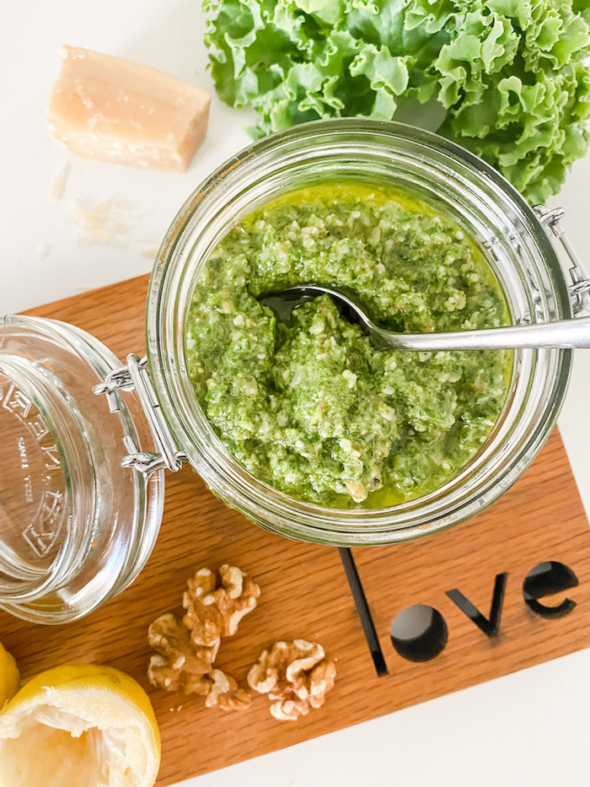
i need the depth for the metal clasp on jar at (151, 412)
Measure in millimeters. About 272 mm from the camera.
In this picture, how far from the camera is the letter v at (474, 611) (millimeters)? The camera is 313 mm from the letter v at (474, 611).
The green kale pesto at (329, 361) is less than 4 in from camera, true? No.
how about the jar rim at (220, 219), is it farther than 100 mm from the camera Yes.
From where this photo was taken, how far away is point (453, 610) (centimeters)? 31.3 cm or so.
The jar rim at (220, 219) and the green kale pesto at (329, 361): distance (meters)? Estimated: 0.053 m.
